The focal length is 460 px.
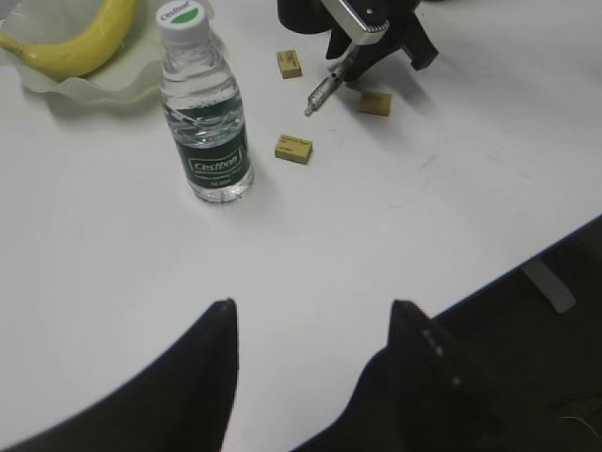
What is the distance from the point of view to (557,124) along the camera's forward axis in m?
0.463

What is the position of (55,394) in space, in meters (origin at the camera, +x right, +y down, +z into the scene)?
(-0.172, 0.129, 0.326)

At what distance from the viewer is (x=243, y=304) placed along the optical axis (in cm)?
36.1

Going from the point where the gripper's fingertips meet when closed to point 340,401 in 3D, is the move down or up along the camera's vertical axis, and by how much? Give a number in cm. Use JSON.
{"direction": "down", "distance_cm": 9.8}

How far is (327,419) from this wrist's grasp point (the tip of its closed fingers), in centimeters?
22.4

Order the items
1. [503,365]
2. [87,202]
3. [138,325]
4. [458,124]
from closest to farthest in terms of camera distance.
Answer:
[138,325]
[87,202]
[458,124]
[503,365]

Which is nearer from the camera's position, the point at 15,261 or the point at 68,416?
the point at 68,416

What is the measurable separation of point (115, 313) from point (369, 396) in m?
0.200

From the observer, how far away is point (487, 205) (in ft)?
1.347

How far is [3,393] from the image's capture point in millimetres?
326

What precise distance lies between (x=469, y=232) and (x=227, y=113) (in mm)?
225

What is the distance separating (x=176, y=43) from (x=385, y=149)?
0.229 meters

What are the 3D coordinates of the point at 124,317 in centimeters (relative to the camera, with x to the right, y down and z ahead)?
(-13.5, 8.3, 35.6)

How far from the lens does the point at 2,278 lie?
1.232 feet

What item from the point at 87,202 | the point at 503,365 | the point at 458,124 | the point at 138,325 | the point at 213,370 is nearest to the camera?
the point at 213,370

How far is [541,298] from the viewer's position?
111.4 centimetres

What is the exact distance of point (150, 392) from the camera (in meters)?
0.077

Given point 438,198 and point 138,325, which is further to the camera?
point 438,198

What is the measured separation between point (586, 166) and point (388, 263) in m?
0.218

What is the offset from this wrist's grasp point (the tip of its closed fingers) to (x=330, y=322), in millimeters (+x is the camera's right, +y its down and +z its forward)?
(20, 51, 233)

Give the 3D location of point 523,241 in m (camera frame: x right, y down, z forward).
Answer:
(0.186, 0.028, 0.391)

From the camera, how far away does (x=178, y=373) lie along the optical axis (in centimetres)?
8.3

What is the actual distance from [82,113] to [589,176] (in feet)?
1.625

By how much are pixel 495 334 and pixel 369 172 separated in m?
0.811

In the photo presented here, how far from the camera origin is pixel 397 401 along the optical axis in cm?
10.9

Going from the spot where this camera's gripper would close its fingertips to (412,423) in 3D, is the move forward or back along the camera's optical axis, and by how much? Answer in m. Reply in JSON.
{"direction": "back", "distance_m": 0.023}

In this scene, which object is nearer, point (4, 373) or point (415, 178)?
point (4, 373)
